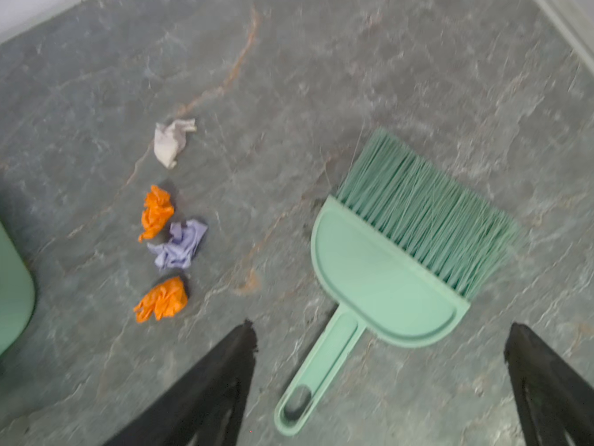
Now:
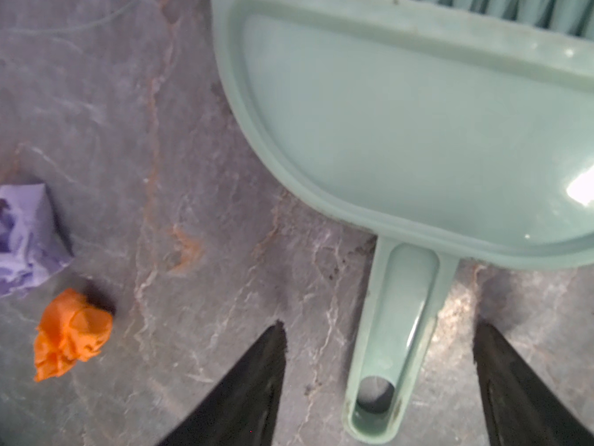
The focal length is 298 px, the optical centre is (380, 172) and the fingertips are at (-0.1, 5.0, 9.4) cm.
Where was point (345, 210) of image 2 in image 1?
[331, 289]
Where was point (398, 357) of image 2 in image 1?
[320, 377]
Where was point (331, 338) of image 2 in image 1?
[291, 358]
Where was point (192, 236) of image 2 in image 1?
[256, 277]
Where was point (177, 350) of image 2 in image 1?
[203, 337]
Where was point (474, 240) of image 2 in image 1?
[373, 322]
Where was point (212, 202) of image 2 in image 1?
[276, 266]
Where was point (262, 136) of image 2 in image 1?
[314, 251]
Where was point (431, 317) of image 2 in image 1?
[344, 356]
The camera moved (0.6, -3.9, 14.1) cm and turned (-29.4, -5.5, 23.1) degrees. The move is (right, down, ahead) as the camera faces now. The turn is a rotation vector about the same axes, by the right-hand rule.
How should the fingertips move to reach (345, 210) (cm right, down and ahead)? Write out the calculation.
Same point in image 1: (331, 289)
Lens distortion: small, but non-square pixels can throw off triangulation
Estimated depth ≈ 8.0 cm
Right of the camera = (x − centre x) × depth ÷ focal length = (345 − 380) × 8.0 ÷ 298 = -0.9 cm
Down from the camera = (y − centre y) × depth ÷ focal length = (210 − 172) × 8.0 ÷ 298 = 1.0 cm
From the fingertips = (right, down, depth) − fingertips = (-0.9, 1.0, 8.0) − (-0.1, 5.0, 9.4) = (-0.8, -4.0, -1.4) cm
Would closing now pinch that exact spot? no
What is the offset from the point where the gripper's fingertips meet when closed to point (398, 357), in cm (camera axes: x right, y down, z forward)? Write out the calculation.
Same point in image 1: (320, 377)
Lens distortion: small
Corrected for the turn = (320, 377) rotated by (29.4, 5.5, -23.1) degrees = (399, 202)
Parallax in y = 202 − 357 = -155 px
Pixels from centre = 202 − 172 = 30 px
Depth = (focal length × move down − pixels from centre × move ahead) ÷ parallax = (298 × (-3.9) − 30 × 14.1) ÷ (-155) = (-1162.2 − 423) ÷ (-155) = -1585.2 ÷ (-155) = 10.2 cm
Right of the camera ≈ 0.6 cm
Down from the camera ≈ 5.9 cm
From the fingertips = (right, down, depth) − fingertips = (0.6, 5.9, 10.2) − (-0.1, 5.0, 9.4) = (0.7, 0.9, 0.8) cm
Would closing now pinch that exact spot? maybe
